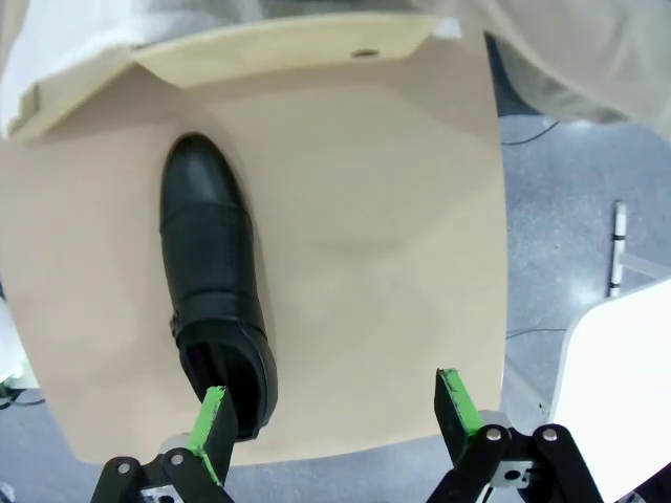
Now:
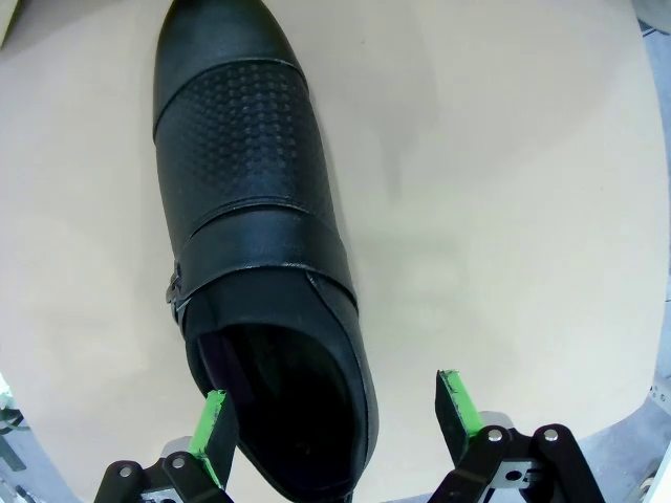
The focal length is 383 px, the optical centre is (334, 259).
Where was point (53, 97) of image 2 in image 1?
[88, 182]
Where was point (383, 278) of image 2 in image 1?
[289, 317]
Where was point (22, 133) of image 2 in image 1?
[63, 200]
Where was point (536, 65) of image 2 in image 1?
[399, 190]
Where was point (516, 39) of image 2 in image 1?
[387, 172]
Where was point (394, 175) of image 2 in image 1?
[298, 259]
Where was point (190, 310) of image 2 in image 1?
[182, 334]
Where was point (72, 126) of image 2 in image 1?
[102, 205]
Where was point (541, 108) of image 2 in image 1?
[399, 219]
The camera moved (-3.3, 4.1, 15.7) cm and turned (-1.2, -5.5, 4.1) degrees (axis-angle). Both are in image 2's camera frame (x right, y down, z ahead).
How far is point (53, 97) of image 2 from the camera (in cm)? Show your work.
Match in image 1: (88, 182)
Lens distortion: too large to triangulate
Depth ~ 19.2 cm
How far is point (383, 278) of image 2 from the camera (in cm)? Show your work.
Match in image 1: (289, 317)
Lens distortion: small
Without the rotation = (289, 317) rotated by (1.2, 5.5, -4.1) degrees = (330, 310)
Shift in x = 330 - 383 = -53 px
Pixels from centre = 330 - 334 = -4 px
Depth = (focal length * move right - pixels from centre * move ahead) / shift = (383 * (-3.3) - (-4) * 15.7) / (-53) = (-1263.9 - (-62.8)) / (-53) = -1201.1 / (-53) = 22.7 cm
